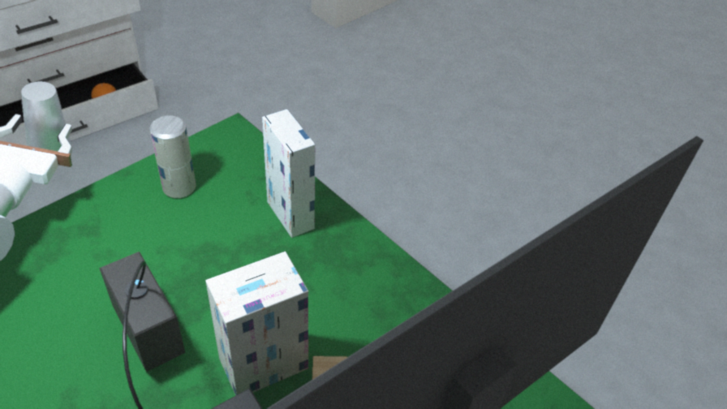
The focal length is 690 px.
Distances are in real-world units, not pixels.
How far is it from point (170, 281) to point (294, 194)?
0.22 m

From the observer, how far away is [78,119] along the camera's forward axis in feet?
7.28

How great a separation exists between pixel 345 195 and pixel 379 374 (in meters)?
1.68

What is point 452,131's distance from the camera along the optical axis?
7.914 feet

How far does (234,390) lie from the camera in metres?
0.87

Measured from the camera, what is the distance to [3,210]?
906mm

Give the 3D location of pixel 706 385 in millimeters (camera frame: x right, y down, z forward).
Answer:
(882, 467, 1771)

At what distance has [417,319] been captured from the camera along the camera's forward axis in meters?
0.48

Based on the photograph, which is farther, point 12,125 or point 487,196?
point 487,196

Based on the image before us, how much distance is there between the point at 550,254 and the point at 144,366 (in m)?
0.56

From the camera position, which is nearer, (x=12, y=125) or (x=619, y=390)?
(x=12, y=125)

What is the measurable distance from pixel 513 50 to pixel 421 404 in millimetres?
2389

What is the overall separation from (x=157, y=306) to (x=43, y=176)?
0.27 meters

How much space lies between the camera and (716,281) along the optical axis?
79.27 inches

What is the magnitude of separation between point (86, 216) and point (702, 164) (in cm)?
206.3

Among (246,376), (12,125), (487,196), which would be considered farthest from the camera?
(487,196)

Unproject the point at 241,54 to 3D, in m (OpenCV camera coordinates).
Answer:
(-0.470, -0.577, 2.651)

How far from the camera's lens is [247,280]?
79.2cm

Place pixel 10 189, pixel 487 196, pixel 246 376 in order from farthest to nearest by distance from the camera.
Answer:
pixel 487 196, pixel 10 189, pixel 246 376

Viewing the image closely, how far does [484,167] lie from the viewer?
2.29m

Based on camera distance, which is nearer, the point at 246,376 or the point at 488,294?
the point at 488,294

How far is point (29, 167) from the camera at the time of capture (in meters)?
0.96

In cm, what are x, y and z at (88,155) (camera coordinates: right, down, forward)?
(-88.8, -15.8, 221.9)
